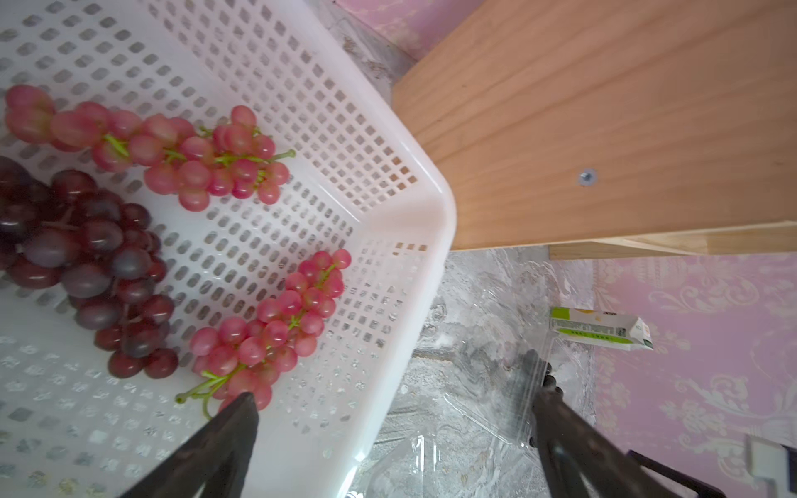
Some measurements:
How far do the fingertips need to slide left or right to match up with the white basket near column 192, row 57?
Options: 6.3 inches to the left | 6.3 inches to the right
6.3 inches to the left
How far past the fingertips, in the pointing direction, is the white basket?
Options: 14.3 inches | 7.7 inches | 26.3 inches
7.7 inches
